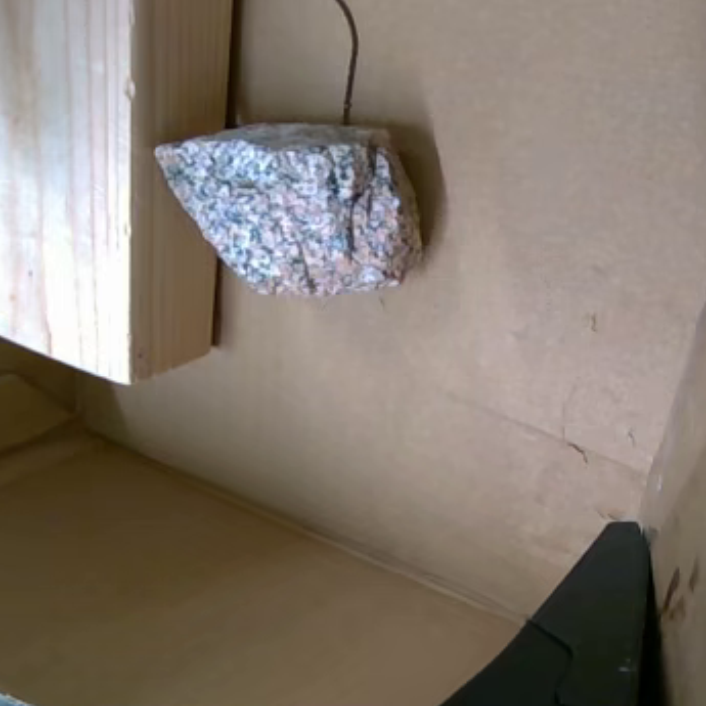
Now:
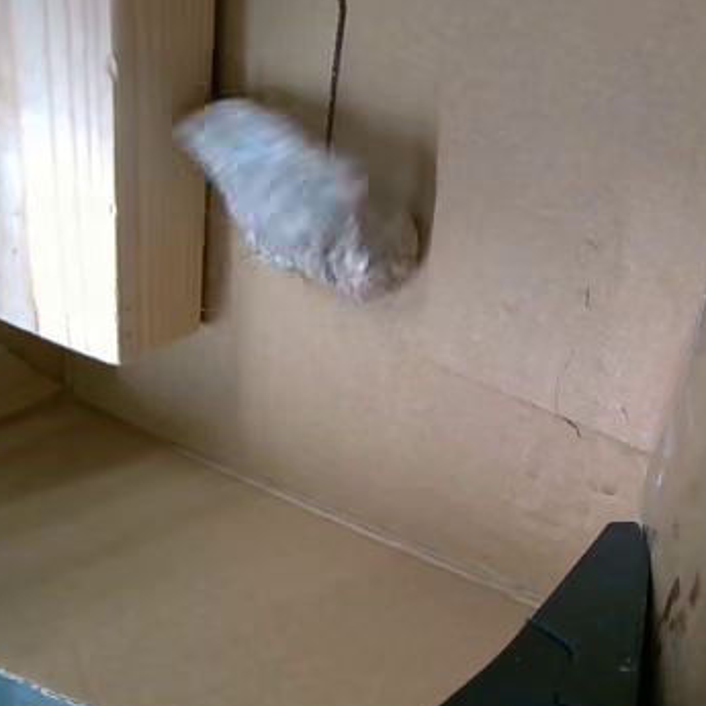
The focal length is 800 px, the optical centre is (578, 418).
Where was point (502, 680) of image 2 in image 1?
on the gripper
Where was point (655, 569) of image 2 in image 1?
on the gripper
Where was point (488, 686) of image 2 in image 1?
on the gripper
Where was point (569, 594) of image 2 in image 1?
on the gripper
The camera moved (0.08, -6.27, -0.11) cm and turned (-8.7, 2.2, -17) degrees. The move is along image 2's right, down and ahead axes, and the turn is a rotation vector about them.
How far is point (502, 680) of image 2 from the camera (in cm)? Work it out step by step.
Same point in image 1: it moves with the camera, so can't triangulate
Depth by eye ≈ 6.3 cm
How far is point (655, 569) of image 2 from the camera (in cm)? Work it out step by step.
Same point in image 1: it moves with the camera, so can't triangulate
Depth by eye ≈ 9.1 cm
